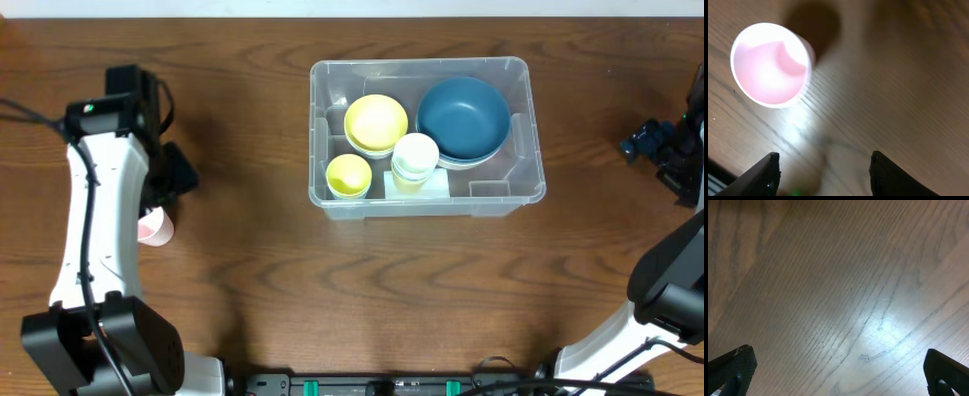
Q1. Quick one: lateral offset from the jaws to the pink cup near (771, 65)?
A1. 0.067 meters to the left, roughly.

Q2. Distance the end effector must still advance to draw level with the pink cup near (771, 65)?
A2. Something like 0.164 meters.

